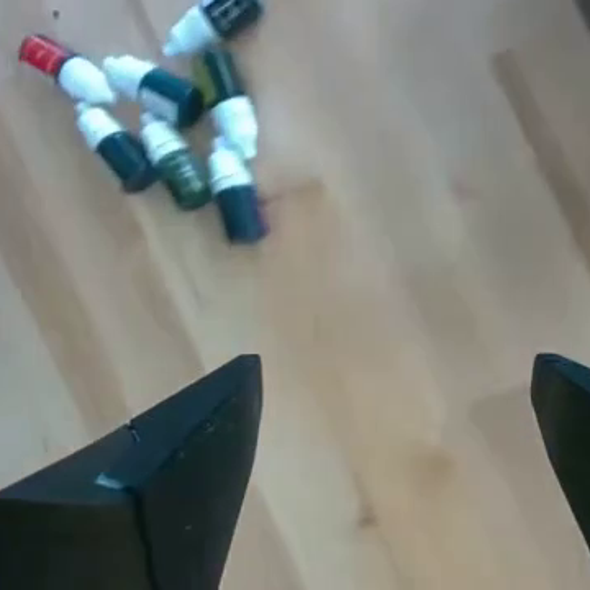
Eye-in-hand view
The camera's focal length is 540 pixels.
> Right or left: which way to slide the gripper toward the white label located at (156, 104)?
left
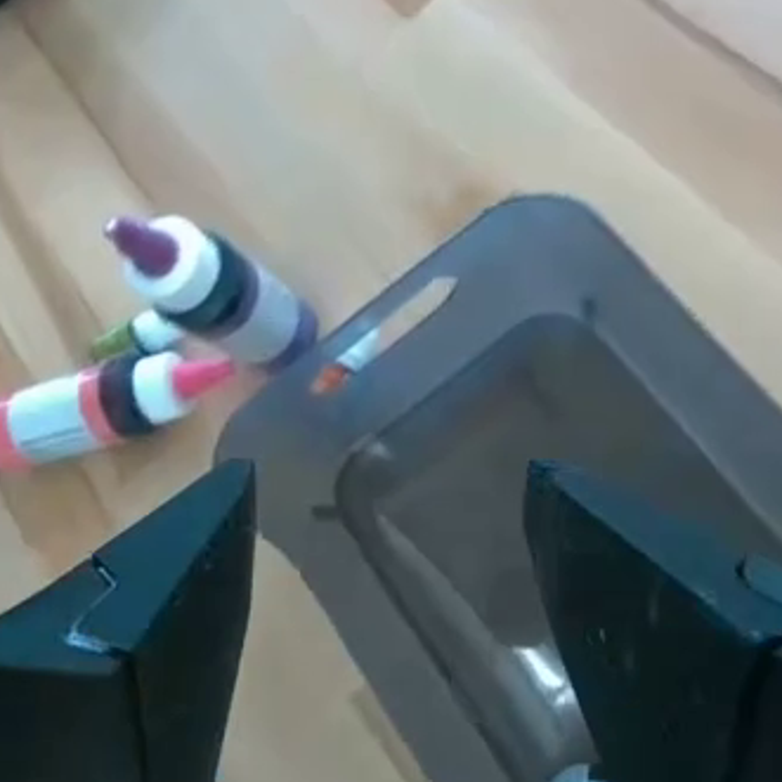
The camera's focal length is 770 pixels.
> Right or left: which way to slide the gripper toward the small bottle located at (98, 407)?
left
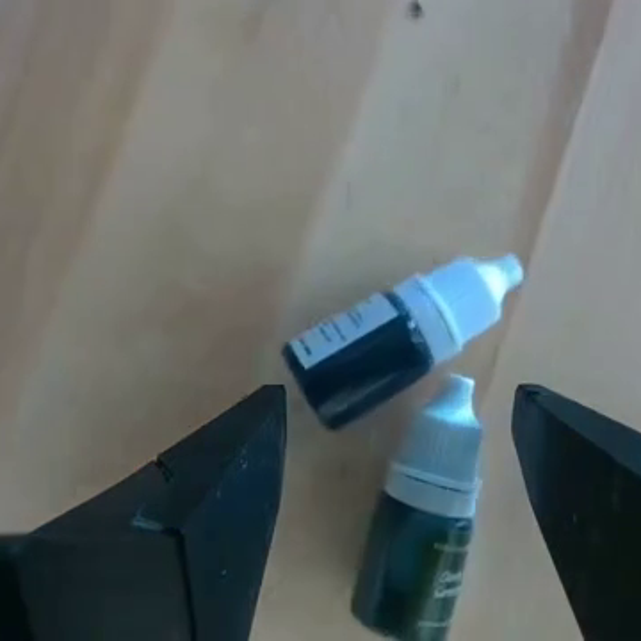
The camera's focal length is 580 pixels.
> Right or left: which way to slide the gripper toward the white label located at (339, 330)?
left
